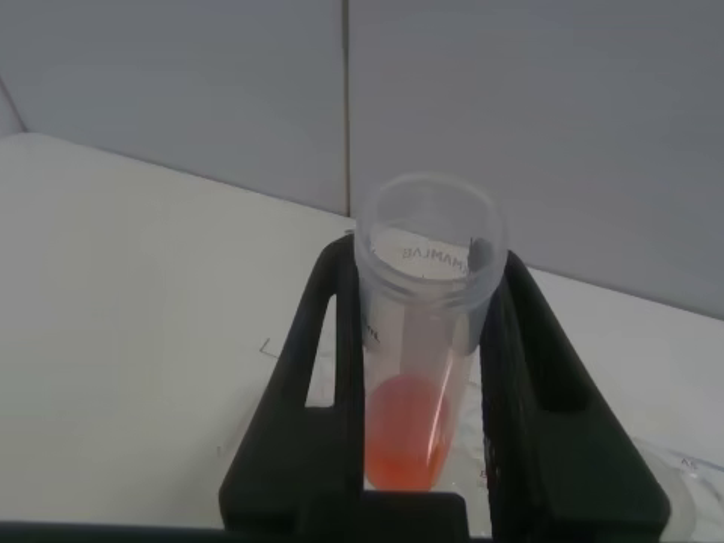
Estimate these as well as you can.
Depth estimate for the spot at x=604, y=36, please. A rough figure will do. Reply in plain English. The estimated depth of the spot at x=604, y=36 from the camera is 11 inches.
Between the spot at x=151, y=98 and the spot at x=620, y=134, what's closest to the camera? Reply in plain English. Of the spot at x=151, y=98 and the spot at x=620, y=134, the camera is closer to the spot at x=620, y=134.
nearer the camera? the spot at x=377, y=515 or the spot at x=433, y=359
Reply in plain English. Between the spot at x=377, y=515 and the spot at x=433, y=359, the one that comes first in depth is the spot at x=377, y=515.
